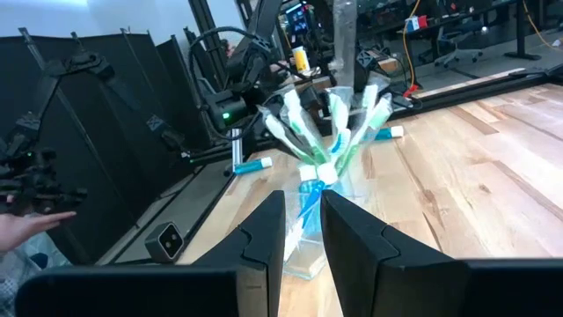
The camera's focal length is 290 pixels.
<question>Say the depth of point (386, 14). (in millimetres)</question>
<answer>3879</answer>
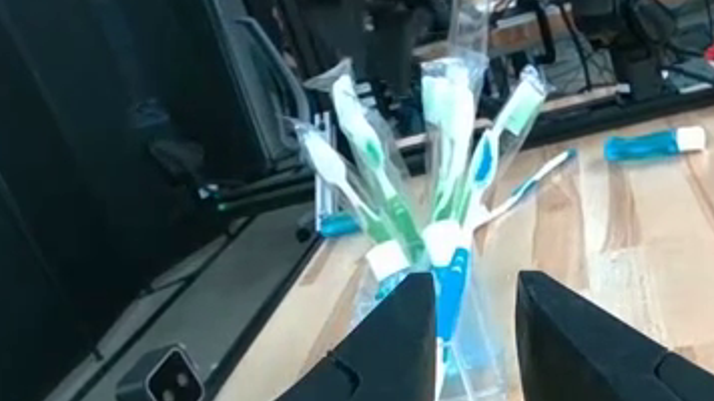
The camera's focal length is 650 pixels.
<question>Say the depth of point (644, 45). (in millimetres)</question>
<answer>686</answer>
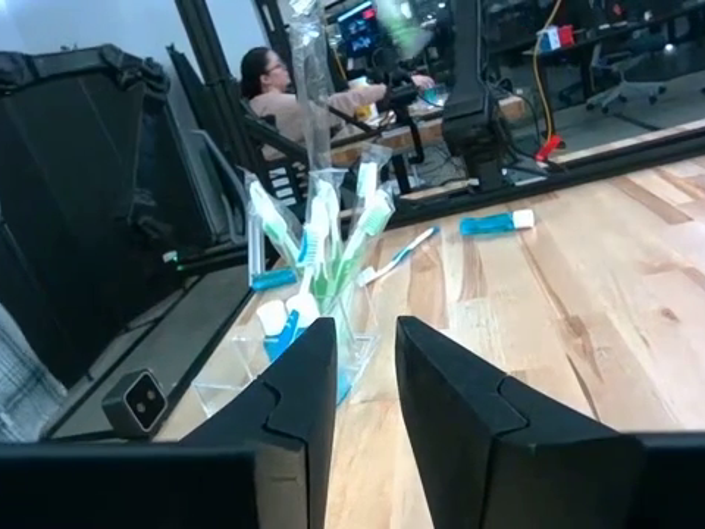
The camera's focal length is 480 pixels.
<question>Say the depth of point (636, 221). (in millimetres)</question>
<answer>556</answer>
